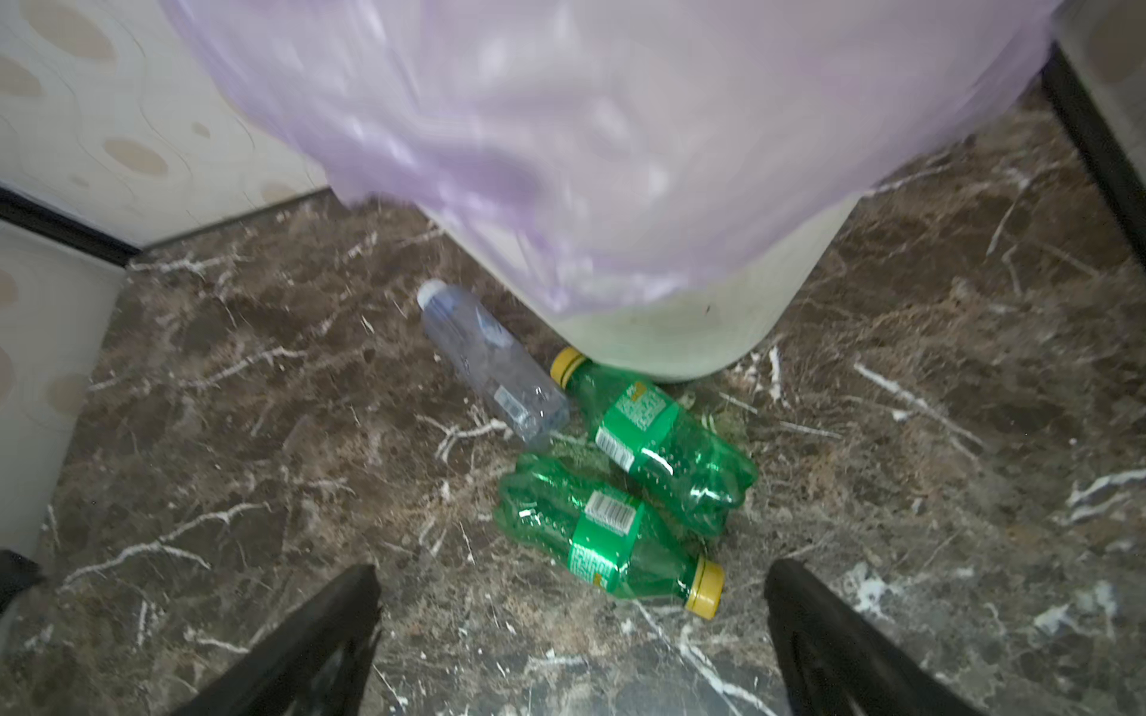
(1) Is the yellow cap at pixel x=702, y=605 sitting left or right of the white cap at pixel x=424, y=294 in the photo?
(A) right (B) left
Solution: A
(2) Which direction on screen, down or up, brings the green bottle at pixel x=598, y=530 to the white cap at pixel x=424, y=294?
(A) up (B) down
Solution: A
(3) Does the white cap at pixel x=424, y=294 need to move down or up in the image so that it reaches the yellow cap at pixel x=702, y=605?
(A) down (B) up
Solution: A
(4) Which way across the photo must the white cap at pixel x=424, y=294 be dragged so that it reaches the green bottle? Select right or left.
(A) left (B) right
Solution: B
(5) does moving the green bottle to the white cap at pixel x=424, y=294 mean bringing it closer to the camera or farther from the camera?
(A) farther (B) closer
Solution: A
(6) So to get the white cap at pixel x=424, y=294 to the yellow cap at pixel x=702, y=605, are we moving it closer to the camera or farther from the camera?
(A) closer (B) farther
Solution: A
